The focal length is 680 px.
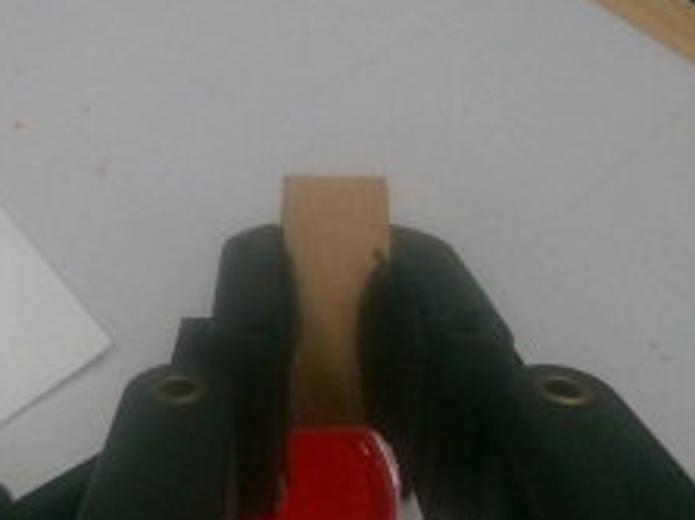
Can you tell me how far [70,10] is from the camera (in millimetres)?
321

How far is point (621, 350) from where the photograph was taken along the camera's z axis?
268 mm

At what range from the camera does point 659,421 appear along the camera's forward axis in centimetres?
25.4

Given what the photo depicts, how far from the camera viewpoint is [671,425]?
0.254 m

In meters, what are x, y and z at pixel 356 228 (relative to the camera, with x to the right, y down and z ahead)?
(0.001, -0.005, 0.109)

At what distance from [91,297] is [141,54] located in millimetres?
136

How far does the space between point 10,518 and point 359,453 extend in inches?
6.14

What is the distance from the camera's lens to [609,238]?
0.302m

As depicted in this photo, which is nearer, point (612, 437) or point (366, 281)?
point (612, 437)

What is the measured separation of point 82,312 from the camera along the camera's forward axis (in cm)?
22.8

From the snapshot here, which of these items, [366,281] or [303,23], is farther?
[303,23]

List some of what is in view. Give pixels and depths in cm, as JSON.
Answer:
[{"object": "small wooden stamp block", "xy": [335, 244], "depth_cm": 10.8}]

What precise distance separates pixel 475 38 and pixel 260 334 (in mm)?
321

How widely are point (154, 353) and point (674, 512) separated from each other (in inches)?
7.51

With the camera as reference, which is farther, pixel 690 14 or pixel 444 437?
pixel 690 14

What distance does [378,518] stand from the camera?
7.73 inches

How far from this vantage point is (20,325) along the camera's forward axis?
0.723 feet

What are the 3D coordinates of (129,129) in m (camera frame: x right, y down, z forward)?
(-0.094, -0.056, 0.282)
